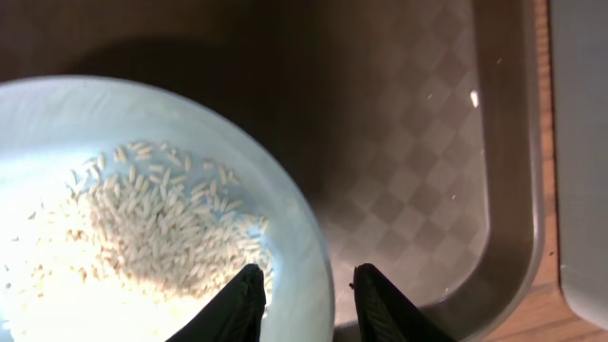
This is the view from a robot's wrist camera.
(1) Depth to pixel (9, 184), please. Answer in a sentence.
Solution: I'd say 99mm.
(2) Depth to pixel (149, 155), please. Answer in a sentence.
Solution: I'd say 105mm.
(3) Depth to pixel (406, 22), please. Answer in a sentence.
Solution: I'd say 123mm.
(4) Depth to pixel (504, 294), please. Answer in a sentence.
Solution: I'd say 132mm.
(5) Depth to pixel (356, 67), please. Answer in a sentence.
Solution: I'd say 123mm.
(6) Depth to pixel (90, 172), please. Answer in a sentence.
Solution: I'd say 104mm.
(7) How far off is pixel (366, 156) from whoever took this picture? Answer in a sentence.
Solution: Its depth is about 128mm.
